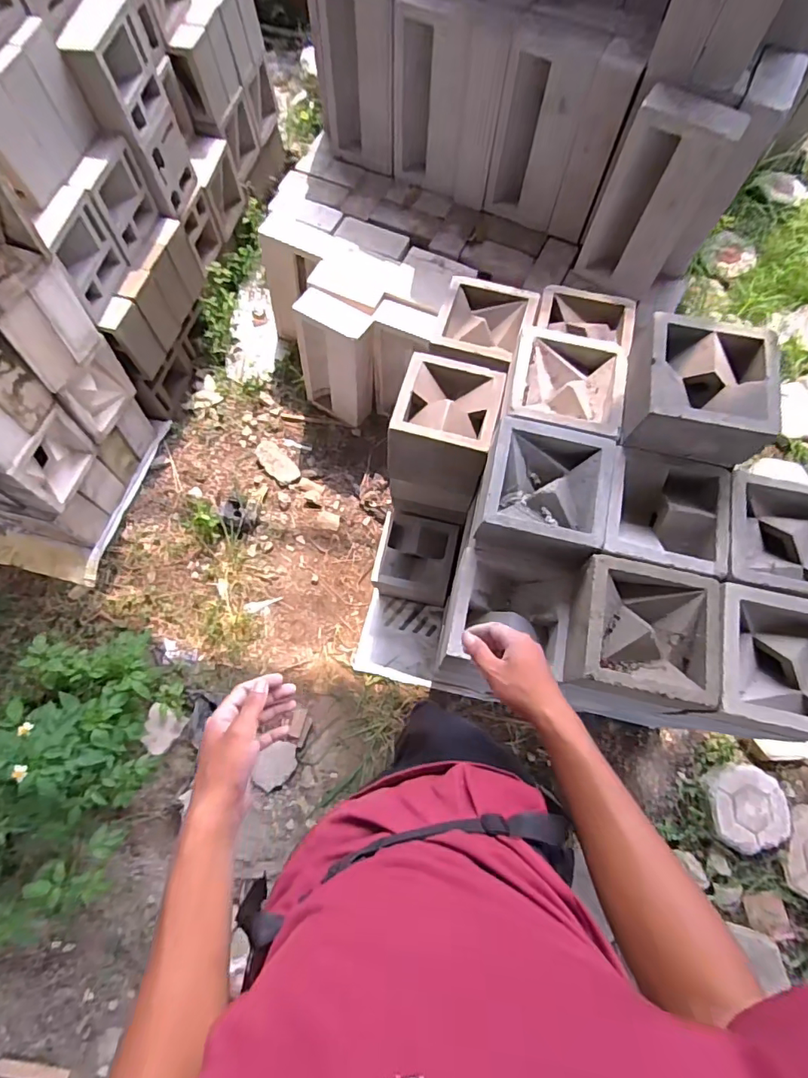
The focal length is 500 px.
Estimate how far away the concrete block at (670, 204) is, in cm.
112.9
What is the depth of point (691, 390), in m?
0.77
